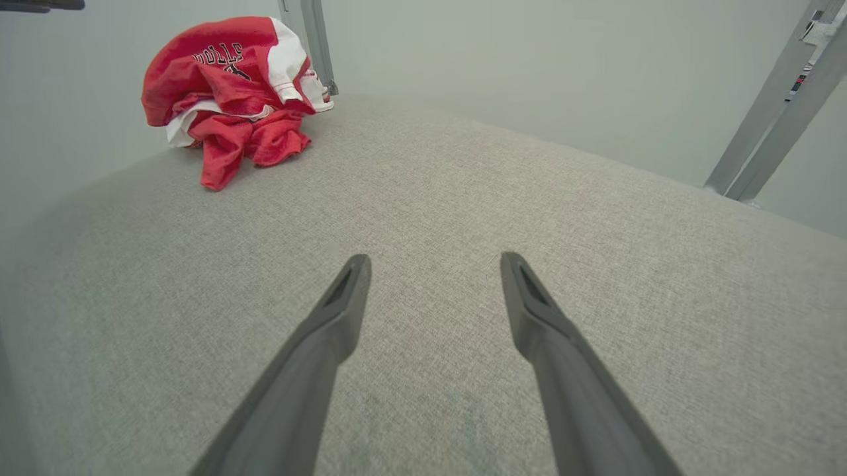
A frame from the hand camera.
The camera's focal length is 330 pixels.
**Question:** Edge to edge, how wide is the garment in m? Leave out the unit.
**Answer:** 0.167

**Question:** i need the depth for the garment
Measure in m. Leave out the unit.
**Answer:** 0.309

